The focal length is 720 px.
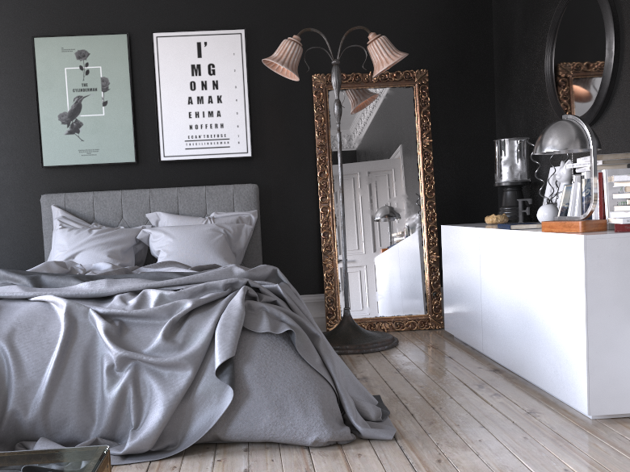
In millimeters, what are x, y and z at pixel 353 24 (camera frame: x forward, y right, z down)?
(6125, 321, -1783)

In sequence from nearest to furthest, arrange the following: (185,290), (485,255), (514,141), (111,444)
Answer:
(111,444) < (185,290) < (485,255) < (514,141)

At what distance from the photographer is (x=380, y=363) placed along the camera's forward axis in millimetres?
4838

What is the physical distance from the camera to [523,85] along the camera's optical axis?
18.5 ft

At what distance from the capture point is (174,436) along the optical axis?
3199 millimetres

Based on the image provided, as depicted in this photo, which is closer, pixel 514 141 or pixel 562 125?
pixel 562 125

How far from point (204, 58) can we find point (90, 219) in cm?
163

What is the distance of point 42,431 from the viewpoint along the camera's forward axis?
3154mm

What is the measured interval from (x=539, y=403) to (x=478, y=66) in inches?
134

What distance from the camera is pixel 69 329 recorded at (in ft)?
10.9

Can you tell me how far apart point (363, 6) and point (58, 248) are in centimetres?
320

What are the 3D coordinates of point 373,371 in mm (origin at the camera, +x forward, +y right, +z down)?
(4610, 376, 875)

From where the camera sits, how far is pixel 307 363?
3.37m

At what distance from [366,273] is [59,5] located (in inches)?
133

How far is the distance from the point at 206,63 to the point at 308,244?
1.74m

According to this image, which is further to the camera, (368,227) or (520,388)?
(368,227)

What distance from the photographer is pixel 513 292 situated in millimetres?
4228

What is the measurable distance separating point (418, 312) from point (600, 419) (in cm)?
267

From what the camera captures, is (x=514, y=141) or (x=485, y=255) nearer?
(x=485, y=255)

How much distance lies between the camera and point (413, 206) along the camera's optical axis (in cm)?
610

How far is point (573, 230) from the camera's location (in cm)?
359

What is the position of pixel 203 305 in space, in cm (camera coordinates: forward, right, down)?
(348, -55, 34)

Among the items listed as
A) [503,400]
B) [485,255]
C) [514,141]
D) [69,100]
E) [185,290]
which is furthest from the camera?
[69,100]
